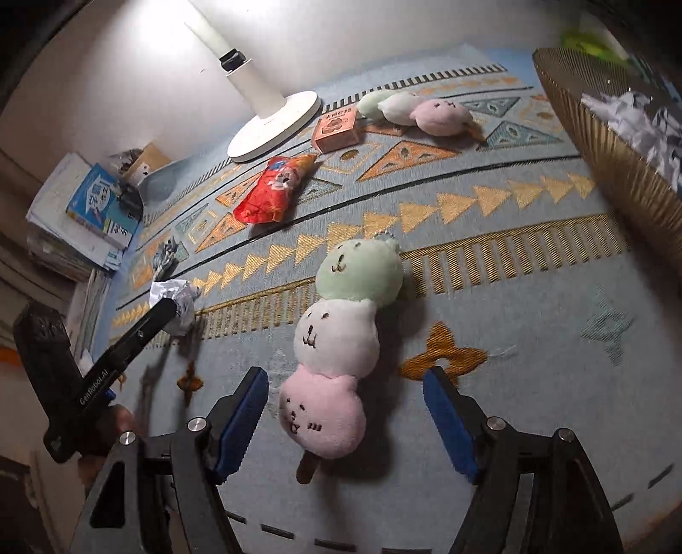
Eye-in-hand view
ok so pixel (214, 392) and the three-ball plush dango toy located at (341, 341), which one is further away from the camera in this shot The more distant is pixel (214, 392).
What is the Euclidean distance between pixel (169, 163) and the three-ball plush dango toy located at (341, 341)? Approximately 22.1 inches.
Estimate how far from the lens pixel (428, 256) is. 5.6 inches, roughly.
